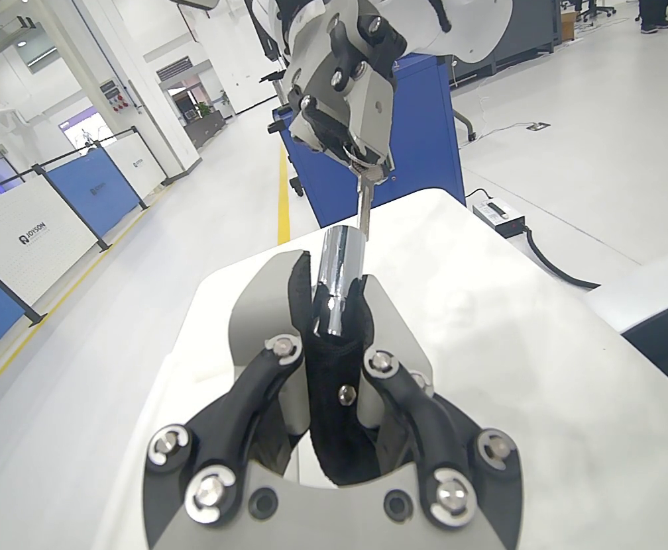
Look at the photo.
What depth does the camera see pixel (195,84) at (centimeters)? 649.0cm
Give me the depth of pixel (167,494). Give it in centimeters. 6.0cm
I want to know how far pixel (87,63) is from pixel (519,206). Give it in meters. 6.098m
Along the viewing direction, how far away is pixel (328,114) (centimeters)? 17.6cm
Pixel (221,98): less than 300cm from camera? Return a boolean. false
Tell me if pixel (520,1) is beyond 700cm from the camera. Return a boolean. false
